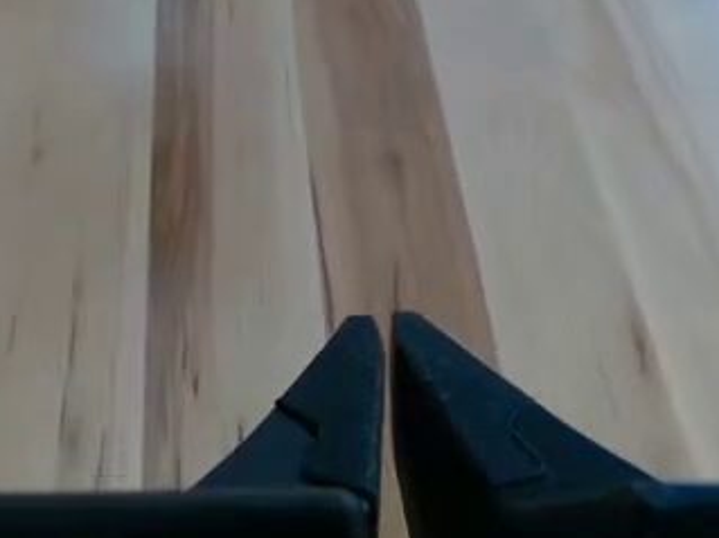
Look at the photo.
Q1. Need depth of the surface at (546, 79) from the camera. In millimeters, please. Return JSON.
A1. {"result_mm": 241}

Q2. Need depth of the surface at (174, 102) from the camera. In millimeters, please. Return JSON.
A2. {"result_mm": 210}

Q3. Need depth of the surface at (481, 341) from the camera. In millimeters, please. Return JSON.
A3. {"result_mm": 192}

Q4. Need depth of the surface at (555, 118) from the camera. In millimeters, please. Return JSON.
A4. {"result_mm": 233}

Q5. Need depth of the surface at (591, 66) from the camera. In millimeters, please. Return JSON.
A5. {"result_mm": 247}

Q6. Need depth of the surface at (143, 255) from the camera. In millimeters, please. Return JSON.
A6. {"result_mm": 186}

